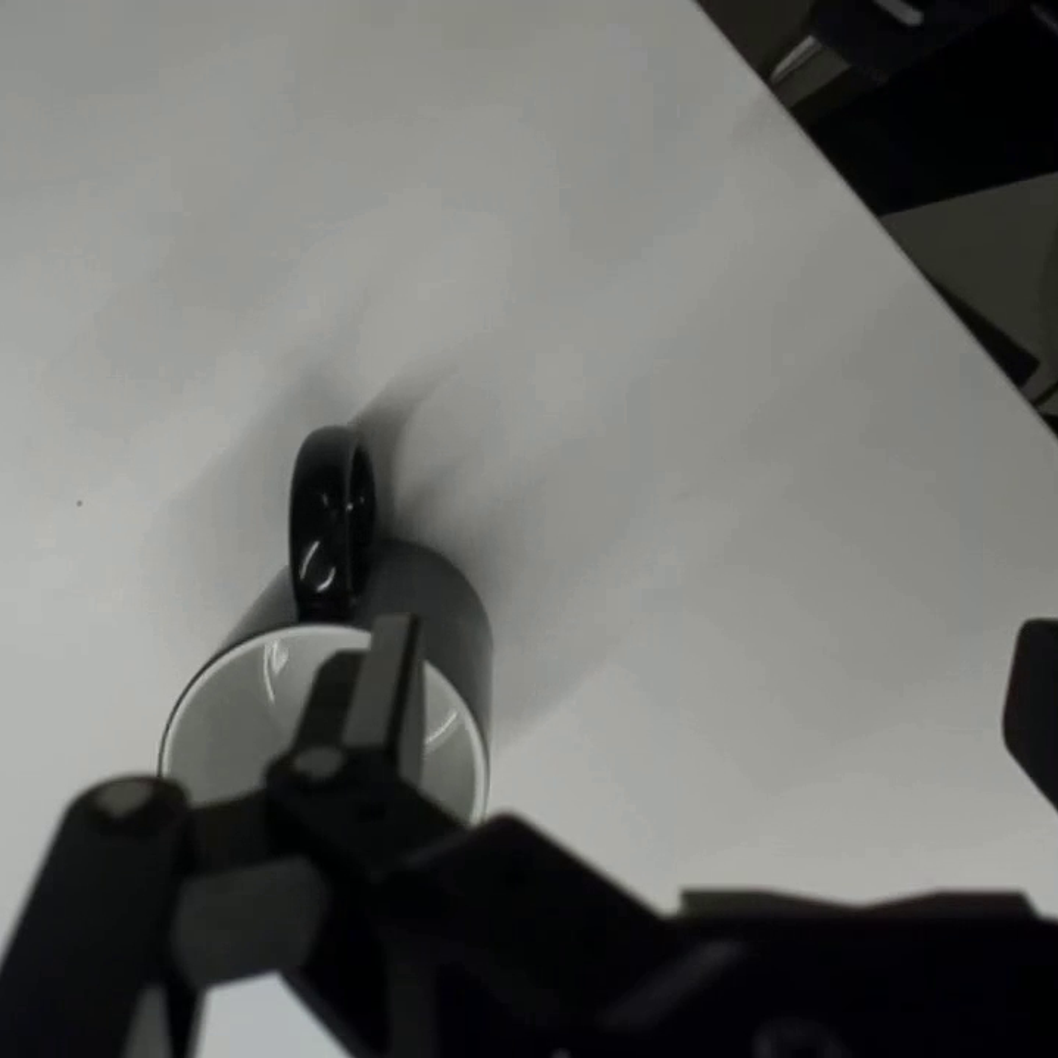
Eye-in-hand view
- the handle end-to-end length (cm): 4.9
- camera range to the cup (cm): 29.4
